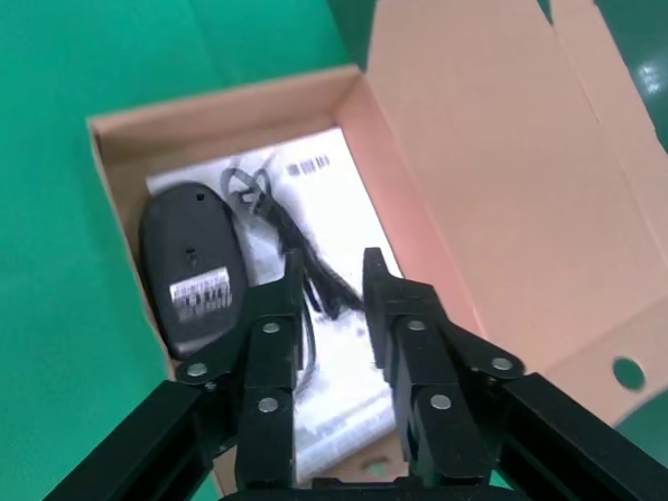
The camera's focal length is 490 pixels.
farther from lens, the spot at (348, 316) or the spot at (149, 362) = The spot at (348, 316).
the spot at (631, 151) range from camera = 16 inches.
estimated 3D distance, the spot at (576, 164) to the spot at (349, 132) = 7 inches.
